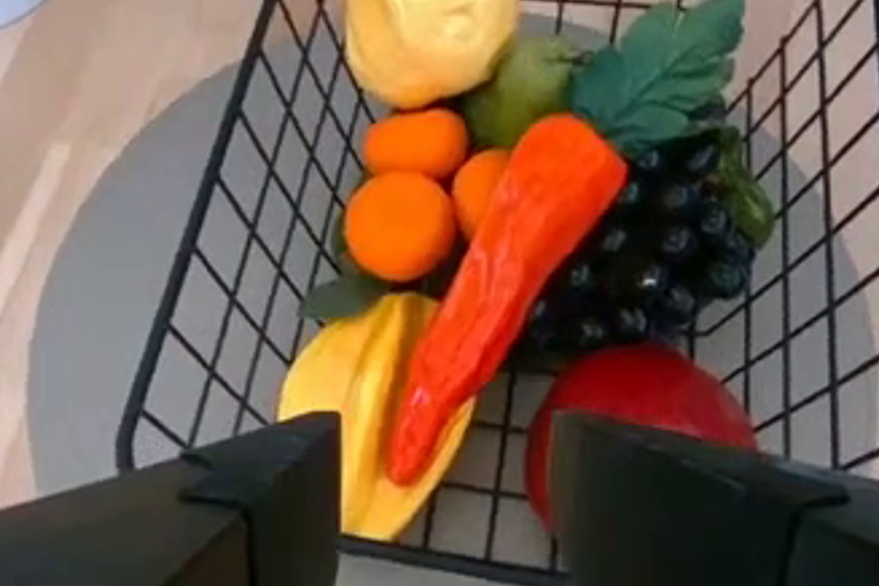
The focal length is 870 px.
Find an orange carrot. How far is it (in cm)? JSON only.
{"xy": [506, 264], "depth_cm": 30.3}
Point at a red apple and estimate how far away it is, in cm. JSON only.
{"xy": [638, 383], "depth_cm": 29.1}
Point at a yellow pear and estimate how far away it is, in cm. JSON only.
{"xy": [420, 6], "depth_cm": 34.6}
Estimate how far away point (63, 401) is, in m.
0.40
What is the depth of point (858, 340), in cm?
37.2
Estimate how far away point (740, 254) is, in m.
0.32
